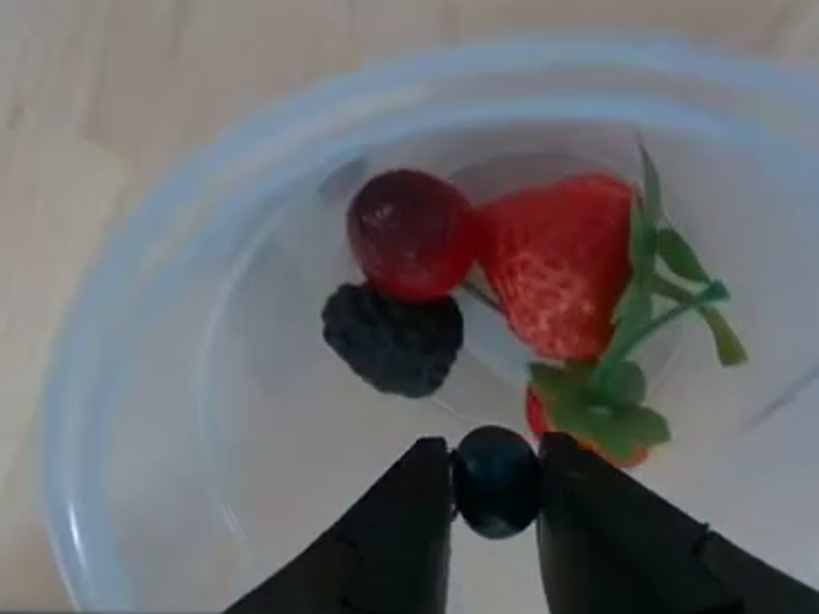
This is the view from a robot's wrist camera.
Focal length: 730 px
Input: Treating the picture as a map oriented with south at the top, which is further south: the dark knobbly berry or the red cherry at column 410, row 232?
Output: the red cherry
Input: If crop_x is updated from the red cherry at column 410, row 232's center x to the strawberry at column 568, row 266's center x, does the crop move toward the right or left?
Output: right
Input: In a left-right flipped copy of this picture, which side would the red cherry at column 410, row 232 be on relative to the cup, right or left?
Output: left
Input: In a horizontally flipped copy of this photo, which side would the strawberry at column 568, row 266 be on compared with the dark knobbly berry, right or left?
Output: left
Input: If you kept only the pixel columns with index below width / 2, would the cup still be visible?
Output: yes
